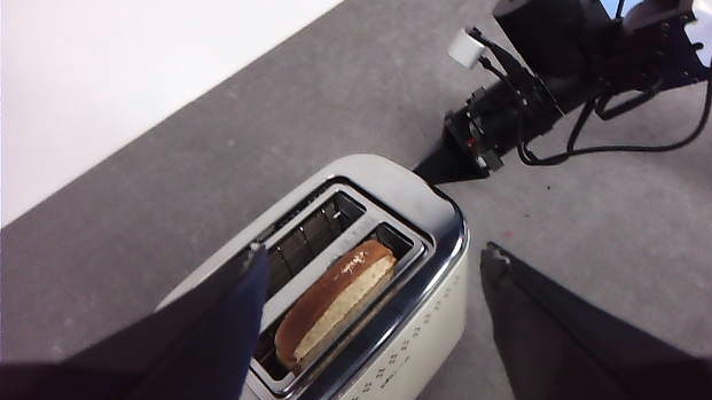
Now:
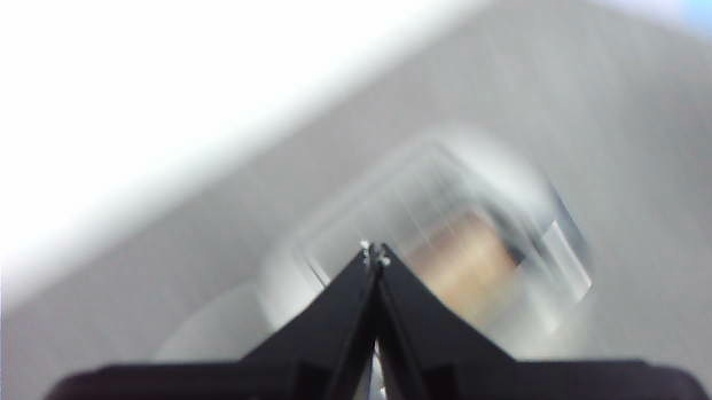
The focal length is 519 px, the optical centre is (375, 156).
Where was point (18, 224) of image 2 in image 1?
out of view
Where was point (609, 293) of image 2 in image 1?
hidden
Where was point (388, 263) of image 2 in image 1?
on the gripper
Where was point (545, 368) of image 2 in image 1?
on the gripper
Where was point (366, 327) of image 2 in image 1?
on the gripper
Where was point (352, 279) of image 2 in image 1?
on the gripper
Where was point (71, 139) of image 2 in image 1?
out of view
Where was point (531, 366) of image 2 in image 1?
on the gripper
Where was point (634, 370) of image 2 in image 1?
on the gripper
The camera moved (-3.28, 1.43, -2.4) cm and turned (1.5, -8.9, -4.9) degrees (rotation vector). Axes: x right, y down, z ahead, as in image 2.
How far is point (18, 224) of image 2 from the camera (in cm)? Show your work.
Same point in image 1: out of view, so can't triangulate
Depth ~ 68.3 cm
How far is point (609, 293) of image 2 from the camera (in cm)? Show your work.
Same point in image 1: hidden, so can't triangulate
Depth ~ 57.3 cm
